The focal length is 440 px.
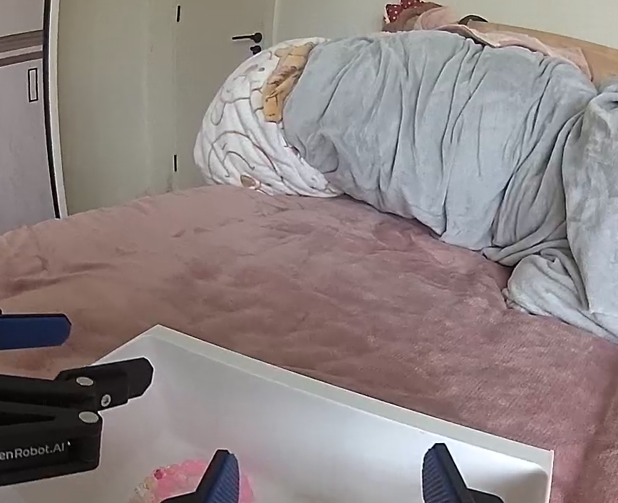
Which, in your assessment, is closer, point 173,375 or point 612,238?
point 173,375

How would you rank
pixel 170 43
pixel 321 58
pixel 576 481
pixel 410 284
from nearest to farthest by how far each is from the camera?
1. pixel 576 481
2. pixel 410 284
3. pixel 321 58
4. pixel 170 43

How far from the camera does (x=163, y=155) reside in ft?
8.55

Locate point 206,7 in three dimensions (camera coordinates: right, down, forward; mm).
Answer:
(-559, -1359, 2089)

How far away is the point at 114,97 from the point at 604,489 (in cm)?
262.5

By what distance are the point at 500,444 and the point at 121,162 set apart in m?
2.61

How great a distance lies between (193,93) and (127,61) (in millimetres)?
452

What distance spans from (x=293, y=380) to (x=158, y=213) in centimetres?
59.9

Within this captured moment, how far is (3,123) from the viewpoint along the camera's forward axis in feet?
4.51

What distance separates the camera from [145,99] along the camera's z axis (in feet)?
7.84

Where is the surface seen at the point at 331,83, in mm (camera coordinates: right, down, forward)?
(41, -346, 853)

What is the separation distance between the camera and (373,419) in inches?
8.86

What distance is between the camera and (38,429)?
0.11 m

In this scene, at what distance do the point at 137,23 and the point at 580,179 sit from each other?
2.46 m

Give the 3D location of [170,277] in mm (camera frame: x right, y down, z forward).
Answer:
(-193, 31, 589)

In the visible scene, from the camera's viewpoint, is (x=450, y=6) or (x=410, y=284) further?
(x=450, y=6)

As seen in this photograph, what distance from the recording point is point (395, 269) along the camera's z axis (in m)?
0.67

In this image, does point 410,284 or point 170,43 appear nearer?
point 410,284

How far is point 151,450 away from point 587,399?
418 mm

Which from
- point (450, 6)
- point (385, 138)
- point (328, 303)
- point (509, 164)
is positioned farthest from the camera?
point (450, 6)

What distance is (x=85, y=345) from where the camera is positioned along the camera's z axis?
0.44 m

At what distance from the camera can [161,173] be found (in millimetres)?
2640

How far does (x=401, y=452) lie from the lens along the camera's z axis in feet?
0.73
